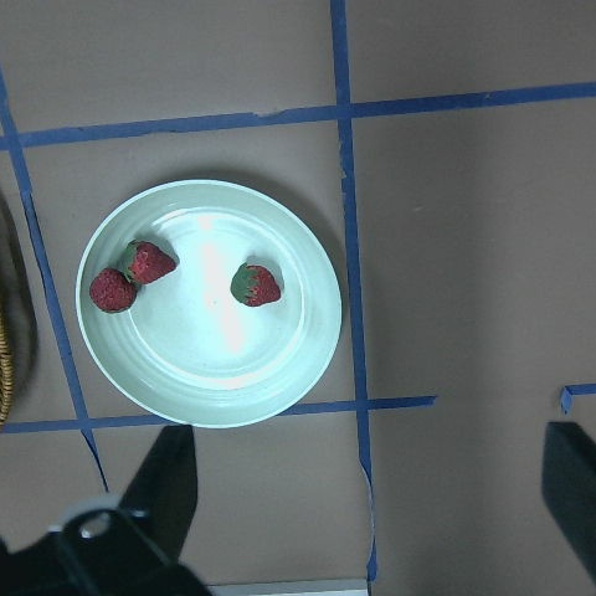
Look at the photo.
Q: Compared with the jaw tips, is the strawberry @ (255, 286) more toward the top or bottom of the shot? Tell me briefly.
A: The strawberry @ (255, 286) is nearer the top of the shot than the jaw tips.
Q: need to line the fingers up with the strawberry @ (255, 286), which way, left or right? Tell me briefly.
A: Left, judging by the image.
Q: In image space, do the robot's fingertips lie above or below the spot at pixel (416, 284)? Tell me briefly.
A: The robot's fingertips appear below the spot at pixel (416, 284) in the camera image.
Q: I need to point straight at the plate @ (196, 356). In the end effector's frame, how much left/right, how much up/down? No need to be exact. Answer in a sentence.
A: Move the gripper 122 millimetres to the left and 72 millimetres down.
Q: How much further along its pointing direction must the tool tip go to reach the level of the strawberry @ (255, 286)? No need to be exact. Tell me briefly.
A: 260 millimetres ahead.
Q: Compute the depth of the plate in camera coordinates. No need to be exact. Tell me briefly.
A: 465 millimetres or so.
